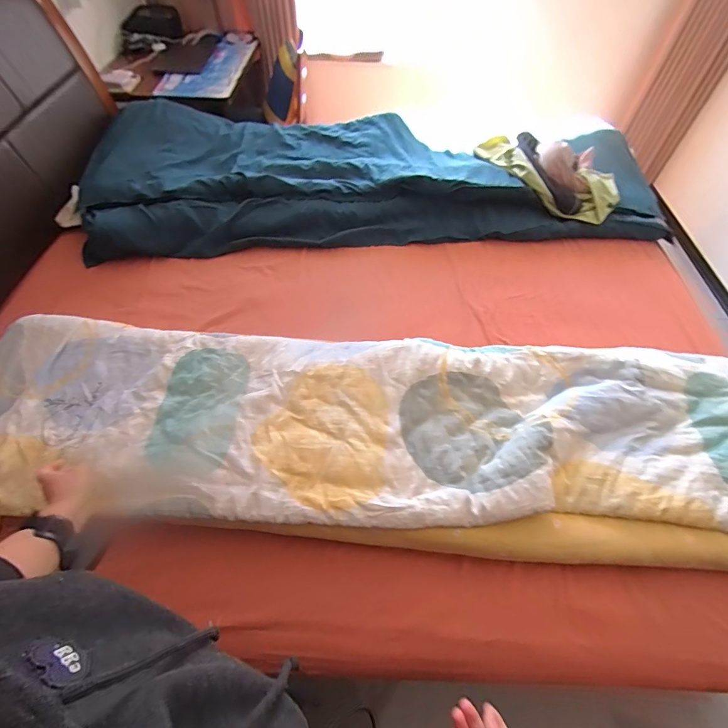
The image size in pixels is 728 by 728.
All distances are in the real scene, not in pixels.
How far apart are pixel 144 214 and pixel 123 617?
1166 mm

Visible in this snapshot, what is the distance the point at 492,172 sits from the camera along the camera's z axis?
131.5 cm

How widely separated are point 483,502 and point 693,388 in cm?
56.3

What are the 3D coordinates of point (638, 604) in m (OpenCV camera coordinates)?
(0.468, 0.410, 0.670)

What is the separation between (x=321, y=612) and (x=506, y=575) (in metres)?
0.325

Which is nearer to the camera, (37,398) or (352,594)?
(352,594)

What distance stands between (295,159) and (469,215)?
0.652 meters

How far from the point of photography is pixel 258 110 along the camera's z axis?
208.1cm

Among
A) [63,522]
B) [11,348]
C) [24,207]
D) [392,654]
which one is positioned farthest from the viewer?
[24,207]

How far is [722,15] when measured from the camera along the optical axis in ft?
5.990

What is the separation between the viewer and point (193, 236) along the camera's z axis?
46.00 inches

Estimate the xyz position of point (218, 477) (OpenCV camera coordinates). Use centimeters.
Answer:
(-26.1, 20.3, 70.5)

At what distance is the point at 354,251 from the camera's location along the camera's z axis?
1241 mm

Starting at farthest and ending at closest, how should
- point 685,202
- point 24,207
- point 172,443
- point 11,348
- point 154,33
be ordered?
point 685,202 → point 154,33 → point 24,207 → point 11,348 → point 172,443

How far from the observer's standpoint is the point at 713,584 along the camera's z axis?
0.686 m

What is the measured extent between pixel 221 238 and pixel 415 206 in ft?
2.001

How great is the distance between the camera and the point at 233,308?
3.517 feet

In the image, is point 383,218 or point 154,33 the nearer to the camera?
point 383,218

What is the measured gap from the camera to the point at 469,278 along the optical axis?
114.6cm

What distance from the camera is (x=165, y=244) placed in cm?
116.8

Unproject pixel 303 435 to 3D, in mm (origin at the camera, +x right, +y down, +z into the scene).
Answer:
(-115, 136, 746)

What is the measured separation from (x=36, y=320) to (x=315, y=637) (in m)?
0.895
